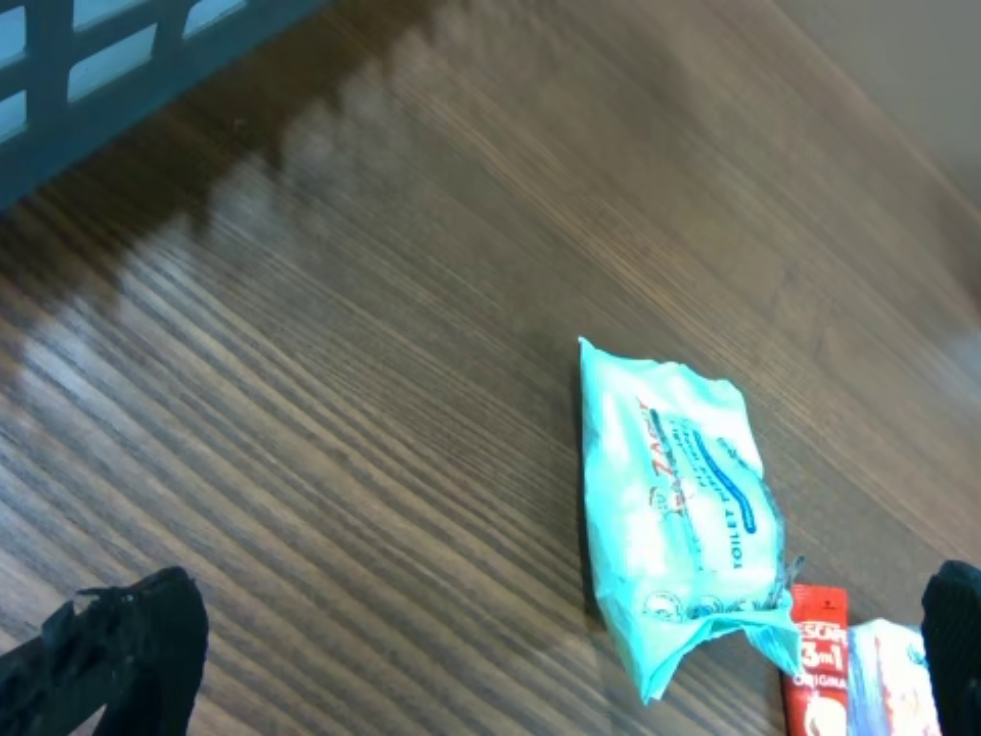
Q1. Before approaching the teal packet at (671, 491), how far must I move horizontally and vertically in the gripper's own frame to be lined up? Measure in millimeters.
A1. Right: 30 millimeters, down: 57 millimeters

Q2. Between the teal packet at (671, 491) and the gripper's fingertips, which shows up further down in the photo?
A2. The gripper's fingertips

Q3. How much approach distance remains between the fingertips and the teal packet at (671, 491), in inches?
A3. 4.1 inches

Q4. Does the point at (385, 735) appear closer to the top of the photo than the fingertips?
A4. No

